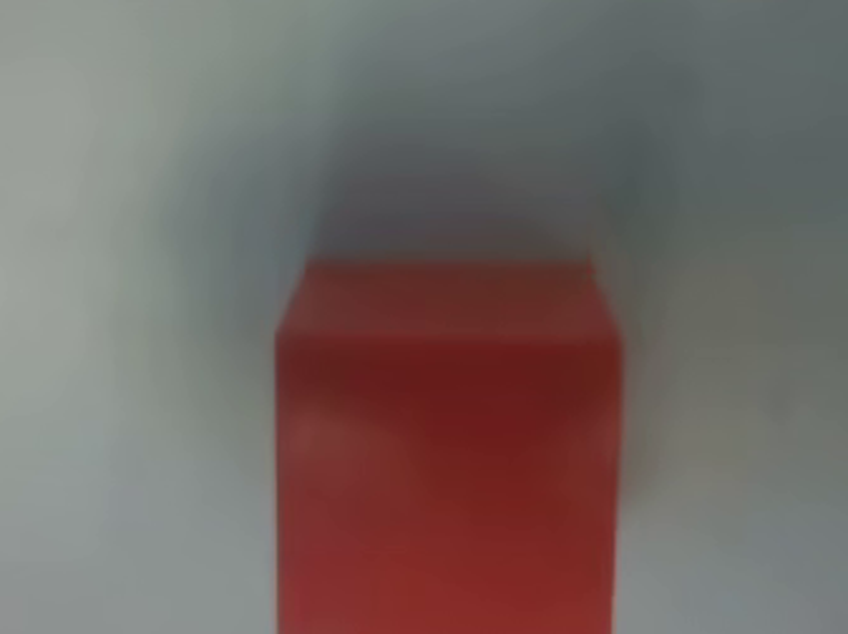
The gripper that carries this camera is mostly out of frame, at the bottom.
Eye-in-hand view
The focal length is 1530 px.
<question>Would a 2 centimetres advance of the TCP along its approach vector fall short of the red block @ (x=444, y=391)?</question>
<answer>Yes</answer>
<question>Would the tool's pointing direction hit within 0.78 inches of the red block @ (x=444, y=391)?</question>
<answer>Yes</answer>
